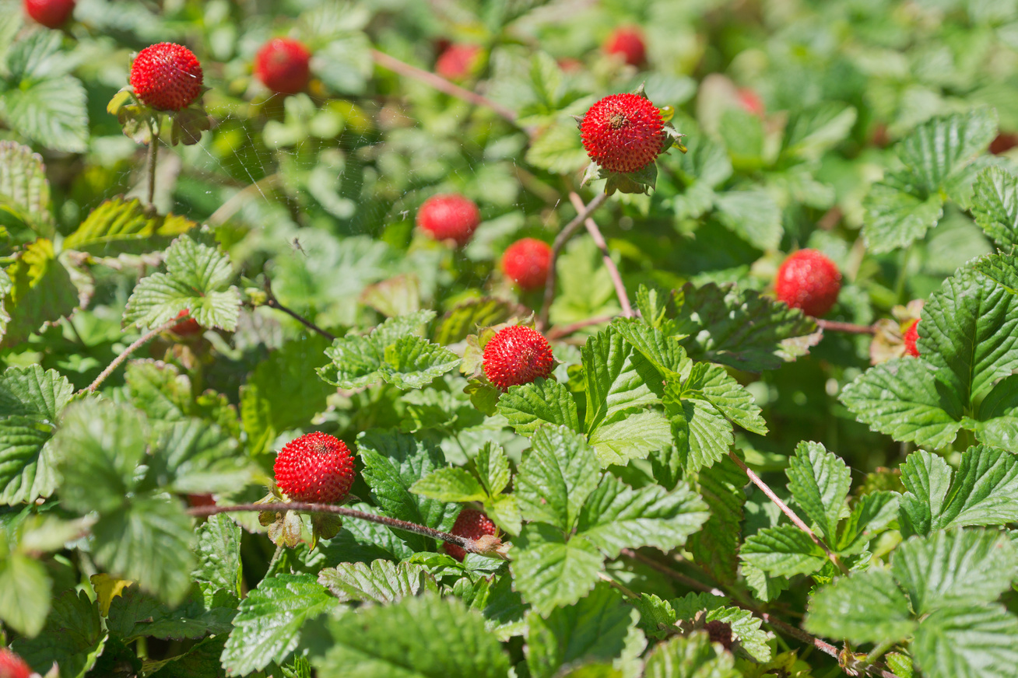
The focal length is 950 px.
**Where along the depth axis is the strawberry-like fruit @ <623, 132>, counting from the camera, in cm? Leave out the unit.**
14.5

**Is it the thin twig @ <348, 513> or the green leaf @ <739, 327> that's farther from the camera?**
green leaf

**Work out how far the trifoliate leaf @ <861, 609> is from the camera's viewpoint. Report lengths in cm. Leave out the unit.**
11.9

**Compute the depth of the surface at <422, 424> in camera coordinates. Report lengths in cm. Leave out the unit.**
15.6

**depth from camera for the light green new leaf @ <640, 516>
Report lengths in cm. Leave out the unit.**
12.6

